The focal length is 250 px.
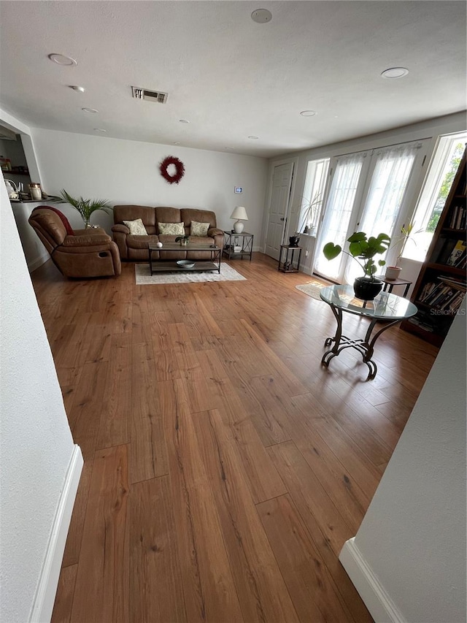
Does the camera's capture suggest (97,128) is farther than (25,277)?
Yes

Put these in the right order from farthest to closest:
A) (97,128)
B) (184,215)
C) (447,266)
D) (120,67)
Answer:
1. (184,215)
2. (97,128)
3. (447,266)
4. (120,67)

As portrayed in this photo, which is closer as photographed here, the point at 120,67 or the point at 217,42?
the point at 217,42

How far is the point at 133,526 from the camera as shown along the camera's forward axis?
100 centimetres

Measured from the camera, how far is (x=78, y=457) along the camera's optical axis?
45.2 inches

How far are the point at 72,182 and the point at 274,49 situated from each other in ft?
16.3

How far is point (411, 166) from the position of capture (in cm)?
298

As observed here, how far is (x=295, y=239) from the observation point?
487 centimetres

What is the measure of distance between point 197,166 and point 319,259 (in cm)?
348

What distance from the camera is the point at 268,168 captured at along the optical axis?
20.2 ft

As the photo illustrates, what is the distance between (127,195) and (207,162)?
194 cm

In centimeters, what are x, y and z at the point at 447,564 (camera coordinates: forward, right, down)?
(60, 51, 61)

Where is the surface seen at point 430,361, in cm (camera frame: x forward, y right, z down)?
(229, 181, 46)

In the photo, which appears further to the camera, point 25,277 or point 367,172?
point 367,172

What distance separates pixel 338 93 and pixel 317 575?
10.9 ft

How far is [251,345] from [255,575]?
1591 mm

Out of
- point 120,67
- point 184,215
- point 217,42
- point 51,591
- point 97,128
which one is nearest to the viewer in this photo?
point 51,591

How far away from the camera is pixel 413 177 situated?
2.96 meters

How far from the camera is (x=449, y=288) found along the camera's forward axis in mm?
2594

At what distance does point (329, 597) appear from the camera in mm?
850

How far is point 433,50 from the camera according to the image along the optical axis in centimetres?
159

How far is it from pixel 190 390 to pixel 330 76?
2671 mm

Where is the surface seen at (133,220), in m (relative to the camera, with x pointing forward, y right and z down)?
(5.14, -2.06, -1.87)
